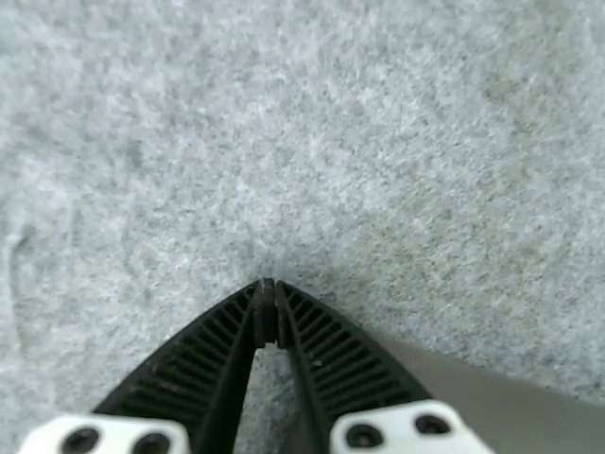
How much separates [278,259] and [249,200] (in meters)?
0.019

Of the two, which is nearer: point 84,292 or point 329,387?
point 329,387

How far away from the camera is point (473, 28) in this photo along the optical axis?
10.8 cm

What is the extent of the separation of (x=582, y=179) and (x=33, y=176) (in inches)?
5.83

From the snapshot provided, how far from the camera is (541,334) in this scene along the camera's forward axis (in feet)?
0.454

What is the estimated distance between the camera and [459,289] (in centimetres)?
12.9

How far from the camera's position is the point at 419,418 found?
0.245ft

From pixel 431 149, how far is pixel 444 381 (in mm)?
72

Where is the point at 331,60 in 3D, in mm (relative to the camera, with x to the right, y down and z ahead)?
(10, -39, 104)

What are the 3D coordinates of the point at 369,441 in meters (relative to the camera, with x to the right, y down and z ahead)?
(0.013, 0.037, 0.073)

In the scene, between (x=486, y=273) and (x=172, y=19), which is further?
(x=486, y=273)

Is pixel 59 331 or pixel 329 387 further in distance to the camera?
pixel 59 331

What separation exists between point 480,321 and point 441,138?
5.9cm

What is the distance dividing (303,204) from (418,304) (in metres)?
0.048

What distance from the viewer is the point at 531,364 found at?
0.463ft

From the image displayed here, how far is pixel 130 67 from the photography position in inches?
3.90

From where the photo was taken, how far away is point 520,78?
0.113 meters

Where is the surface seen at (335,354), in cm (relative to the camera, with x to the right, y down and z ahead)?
(0.9, 2.9, 9.3)

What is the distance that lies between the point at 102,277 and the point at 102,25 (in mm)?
62

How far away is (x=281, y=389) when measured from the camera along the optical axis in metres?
0.132

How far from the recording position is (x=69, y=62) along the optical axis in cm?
9.8
